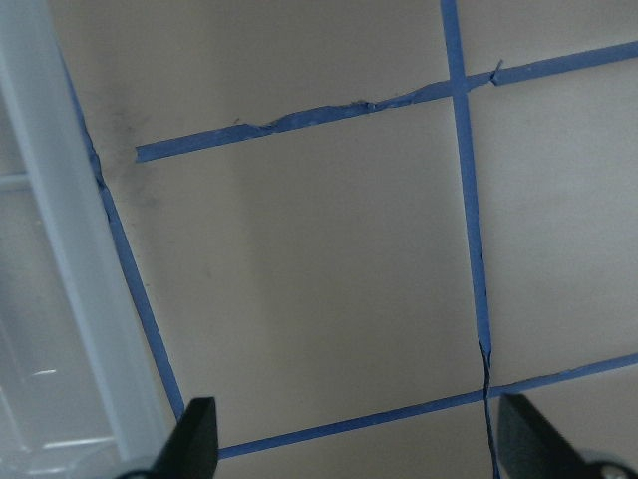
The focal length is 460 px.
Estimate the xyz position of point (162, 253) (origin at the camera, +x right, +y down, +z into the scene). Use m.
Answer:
(-0.111, 0.012, 0.315)

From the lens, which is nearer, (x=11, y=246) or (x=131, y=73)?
(x=131, y=73)

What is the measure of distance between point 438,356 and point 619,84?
22.9 cm

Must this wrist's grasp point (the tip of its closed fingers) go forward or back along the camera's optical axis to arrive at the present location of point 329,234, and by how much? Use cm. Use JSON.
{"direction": "forward", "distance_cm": 16.1}

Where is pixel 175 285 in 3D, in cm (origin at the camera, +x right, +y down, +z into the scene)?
(-10.4, 3.5, 32.2)

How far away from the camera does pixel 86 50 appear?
273 millimetres

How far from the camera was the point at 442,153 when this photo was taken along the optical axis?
31.0 cm

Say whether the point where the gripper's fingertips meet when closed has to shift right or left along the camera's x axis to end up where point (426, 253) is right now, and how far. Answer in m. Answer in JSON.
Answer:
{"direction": "right", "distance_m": 0.062}

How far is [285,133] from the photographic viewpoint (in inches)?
11.71

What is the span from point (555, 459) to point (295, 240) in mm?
228

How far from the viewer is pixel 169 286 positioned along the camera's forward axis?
32.2 cm

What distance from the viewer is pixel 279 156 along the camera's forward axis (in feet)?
0.990

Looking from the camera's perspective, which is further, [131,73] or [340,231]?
[340,231]

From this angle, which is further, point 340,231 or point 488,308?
point 488,308

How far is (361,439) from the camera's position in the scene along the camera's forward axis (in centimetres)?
37.5

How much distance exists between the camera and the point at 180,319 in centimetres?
33.0

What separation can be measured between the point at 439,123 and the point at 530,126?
0.063m

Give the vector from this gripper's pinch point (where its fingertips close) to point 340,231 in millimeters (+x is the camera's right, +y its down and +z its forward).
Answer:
(0, -64, 161)

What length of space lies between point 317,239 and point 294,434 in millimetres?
165

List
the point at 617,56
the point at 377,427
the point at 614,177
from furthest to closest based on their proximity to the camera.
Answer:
the point at 377,427 → the point at 614,177 → the point at 617,56

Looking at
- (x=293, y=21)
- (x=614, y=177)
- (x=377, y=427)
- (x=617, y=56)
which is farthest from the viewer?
(x=377, y=427)

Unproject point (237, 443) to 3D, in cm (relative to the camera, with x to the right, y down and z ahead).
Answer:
(-6.9, 16.5, 36.6)

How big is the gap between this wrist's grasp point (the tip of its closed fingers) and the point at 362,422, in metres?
0.229

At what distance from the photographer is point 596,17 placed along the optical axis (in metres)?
0.292

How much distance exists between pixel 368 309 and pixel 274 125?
0.148 m

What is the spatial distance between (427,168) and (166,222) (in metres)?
0.179

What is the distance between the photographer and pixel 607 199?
330 mm
